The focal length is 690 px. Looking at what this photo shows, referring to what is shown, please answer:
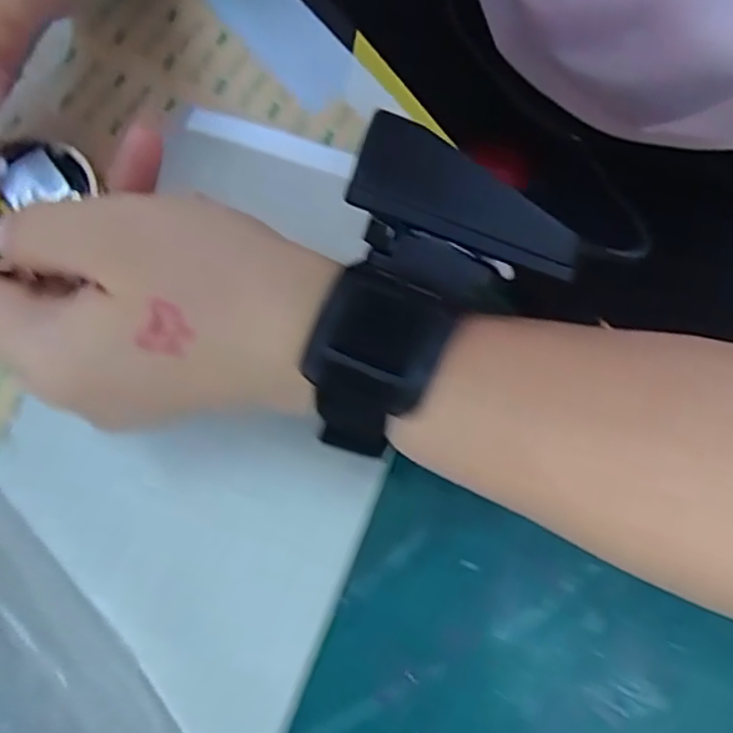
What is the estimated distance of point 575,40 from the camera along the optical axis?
261 mm

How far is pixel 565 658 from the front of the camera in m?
0.213

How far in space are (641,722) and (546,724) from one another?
0.029 metres

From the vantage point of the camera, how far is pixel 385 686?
0.729ft

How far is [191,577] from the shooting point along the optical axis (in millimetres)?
238

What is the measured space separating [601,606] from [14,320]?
0.191m

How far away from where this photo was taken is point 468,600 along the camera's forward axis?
0.730ft

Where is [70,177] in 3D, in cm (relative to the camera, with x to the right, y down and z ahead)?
(-9.1, -6.0, 23.1)

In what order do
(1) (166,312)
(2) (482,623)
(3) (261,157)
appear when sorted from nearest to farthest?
1. (1) (166,312)
2. (2) (482,623)
3. (3) (261,157)

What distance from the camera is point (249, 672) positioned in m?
0.228

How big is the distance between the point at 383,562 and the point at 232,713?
64mm

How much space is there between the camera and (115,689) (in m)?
0.231

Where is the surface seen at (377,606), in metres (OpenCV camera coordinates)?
(0.005, 0.078, 0.228)

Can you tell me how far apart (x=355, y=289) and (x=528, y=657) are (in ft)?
0.419

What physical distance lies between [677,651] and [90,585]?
7.48 inches

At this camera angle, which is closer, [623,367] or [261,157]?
[623,367]

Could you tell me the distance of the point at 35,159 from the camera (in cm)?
23.0

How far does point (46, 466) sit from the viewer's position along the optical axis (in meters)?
0.253

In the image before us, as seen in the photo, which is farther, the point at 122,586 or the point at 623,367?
the point at 122,586

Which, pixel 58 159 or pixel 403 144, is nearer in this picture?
pixel 403 144

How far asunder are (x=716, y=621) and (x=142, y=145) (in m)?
0.235

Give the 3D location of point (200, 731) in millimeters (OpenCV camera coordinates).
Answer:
(-50, 113, 226)

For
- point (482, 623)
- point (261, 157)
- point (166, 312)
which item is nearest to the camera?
point (166, 312)
